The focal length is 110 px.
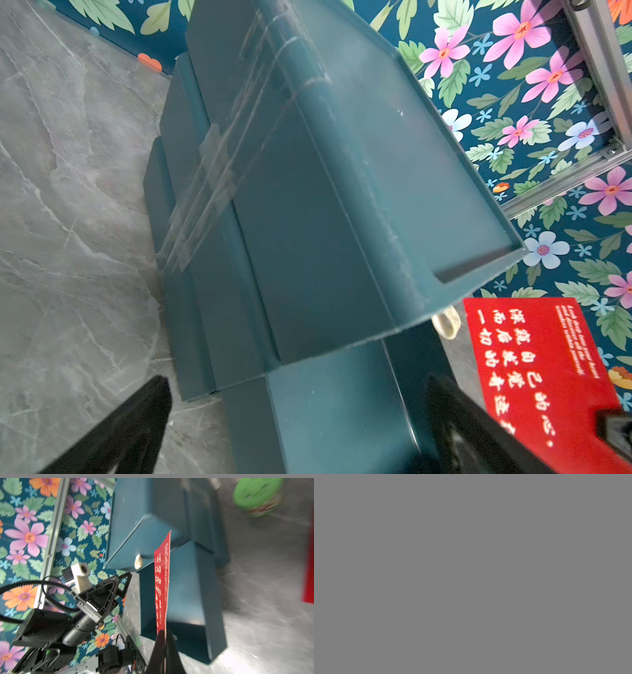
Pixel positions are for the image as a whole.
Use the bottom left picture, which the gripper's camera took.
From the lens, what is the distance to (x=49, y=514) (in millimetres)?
521

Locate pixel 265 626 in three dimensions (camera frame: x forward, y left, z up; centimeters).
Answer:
(19.4, -18.6, -8.7)

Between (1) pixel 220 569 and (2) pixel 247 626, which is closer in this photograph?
(2) pixel 247 626

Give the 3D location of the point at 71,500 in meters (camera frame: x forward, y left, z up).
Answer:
(0.560, 0.449, 0.351)

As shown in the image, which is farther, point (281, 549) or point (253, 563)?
point (253, 563)

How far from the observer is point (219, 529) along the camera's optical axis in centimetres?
25.7

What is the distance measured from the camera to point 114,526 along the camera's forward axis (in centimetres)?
22.1

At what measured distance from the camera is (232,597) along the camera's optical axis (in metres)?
0.239

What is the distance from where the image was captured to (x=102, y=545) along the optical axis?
0.677 metres

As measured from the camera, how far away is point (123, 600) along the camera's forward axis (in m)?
0.793

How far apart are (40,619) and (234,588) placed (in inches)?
16.23

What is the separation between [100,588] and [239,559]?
0.304 m

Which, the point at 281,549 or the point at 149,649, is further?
the point at 149,649

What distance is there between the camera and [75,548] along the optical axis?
1.985 feet

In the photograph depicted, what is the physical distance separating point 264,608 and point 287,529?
13.5 centimetres

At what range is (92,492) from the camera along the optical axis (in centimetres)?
60.2

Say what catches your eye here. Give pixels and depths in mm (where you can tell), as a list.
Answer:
- green-lidded tub (256,495): 191 mm
- red postcard (162,583)
- teal cabinet (153,512): 122 mm
- small pale knob (138,560): 202 mm

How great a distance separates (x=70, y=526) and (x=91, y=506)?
0.158 meters
